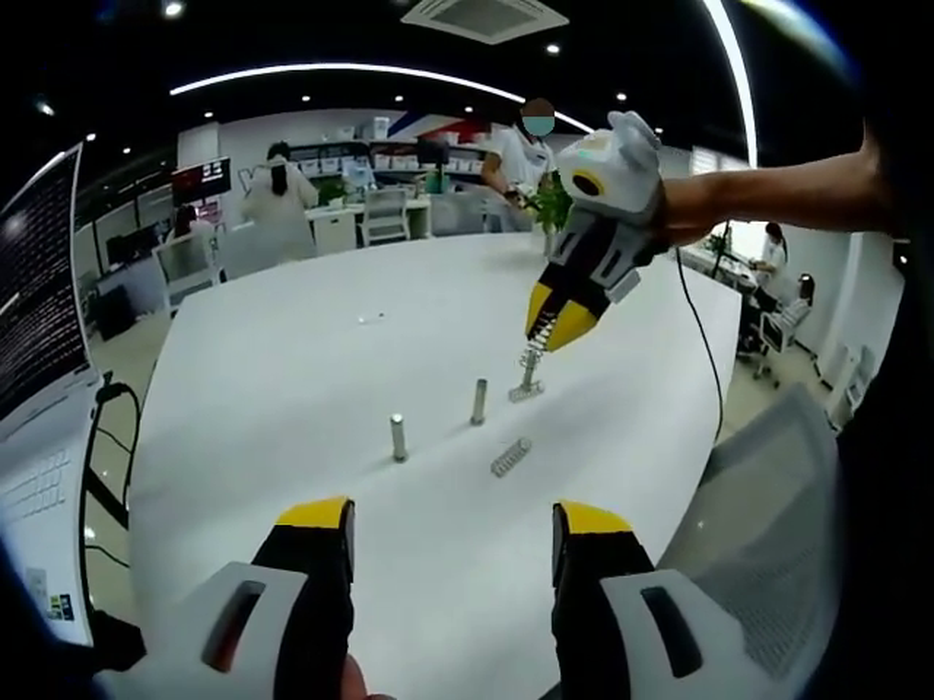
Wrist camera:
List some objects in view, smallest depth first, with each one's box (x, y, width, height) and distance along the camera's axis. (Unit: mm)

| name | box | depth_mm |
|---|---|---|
| silver metal peg | [390, 414, 17, 48] | 274 |
| silver metal peg | [471, 378, 16, 48] | 348 |
| green potted plant | [531, 175, 41, 80] | 793 |
| white office chair | [220, 222, 97, 58] | 934 |
| white office chair | [362, 188, 48, 58] | 2789 |
| green potted plant | [317, 176, 29, 30] | 3018 |
| gray mesh chair | [431, 192, 55, 46] | 3105 |
| black computer monitor | [416, 137, 33, 29] | 3585 |

